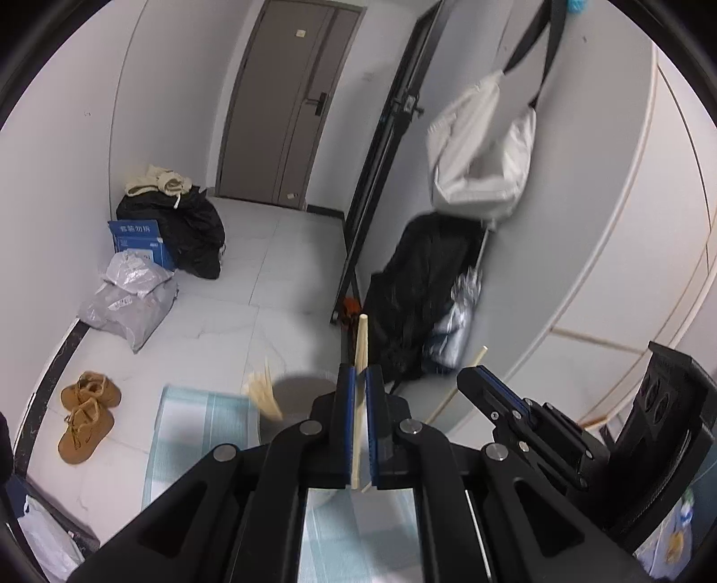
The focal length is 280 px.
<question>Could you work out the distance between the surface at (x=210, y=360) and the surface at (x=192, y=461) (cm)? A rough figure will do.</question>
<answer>68 cm</answer>
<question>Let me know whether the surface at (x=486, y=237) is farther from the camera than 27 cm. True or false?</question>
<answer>true</answer>
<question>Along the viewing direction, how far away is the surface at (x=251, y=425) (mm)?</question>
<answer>383 mm</answer>
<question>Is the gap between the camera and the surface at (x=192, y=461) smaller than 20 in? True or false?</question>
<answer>true</answer>
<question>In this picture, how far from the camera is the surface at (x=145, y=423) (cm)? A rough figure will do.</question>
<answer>61 cm</answer>
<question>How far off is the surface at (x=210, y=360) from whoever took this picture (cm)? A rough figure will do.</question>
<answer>90 cm</answer>
